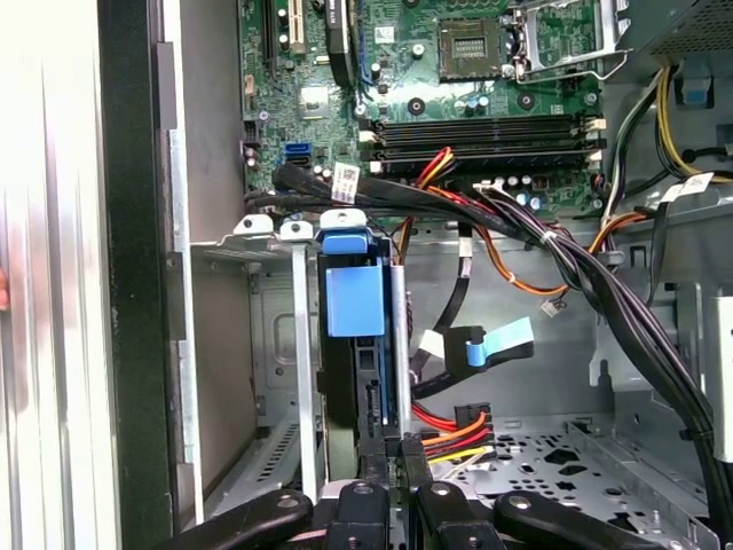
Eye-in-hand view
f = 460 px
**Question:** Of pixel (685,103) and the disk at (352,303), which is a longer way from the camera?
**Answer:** pixel (685,103)

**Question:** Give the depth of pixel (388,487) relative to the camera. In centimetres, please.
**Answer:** 12.2 centimetres

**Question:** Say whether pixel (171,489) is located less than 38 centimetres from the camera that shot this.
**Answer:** yes

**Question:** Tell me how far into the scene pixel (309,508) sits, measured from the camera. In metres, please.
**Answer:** 0.104 metres

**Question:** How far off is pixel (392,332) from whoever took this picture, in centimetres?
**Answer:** 18.2 centimetres

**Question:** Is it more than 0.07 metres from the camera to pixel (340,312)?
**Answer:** yes

